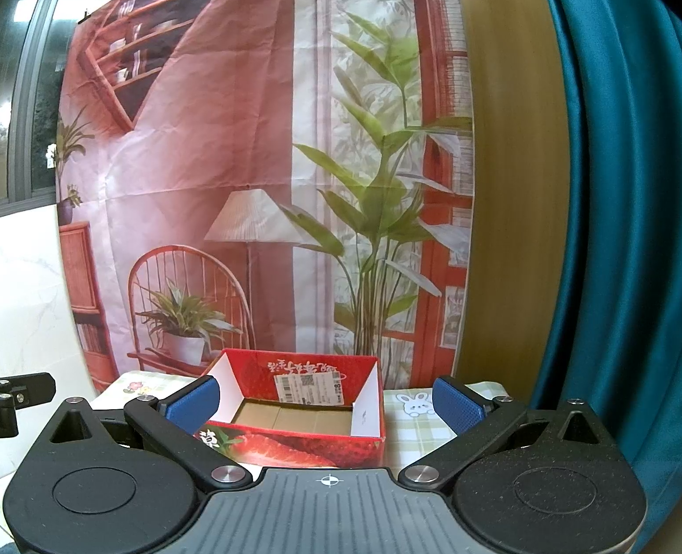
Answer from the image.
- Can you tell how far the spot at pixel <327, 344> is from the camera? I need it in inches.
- That's 31.2 in.
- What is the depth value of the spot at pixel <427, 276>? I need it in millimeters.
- It's about 717 mm away.
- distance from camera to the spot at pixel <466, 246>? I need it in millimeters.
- It's 689 mm away.
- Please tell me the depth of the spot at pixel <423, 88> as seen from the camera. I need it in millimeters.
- Roughly 617 mm from the viewpoint.
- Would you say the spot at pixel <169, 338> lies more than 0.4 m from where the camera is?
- Yes.
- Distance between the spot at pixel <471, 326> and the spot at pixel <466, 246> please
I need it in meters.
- Approximately 0.194 m.
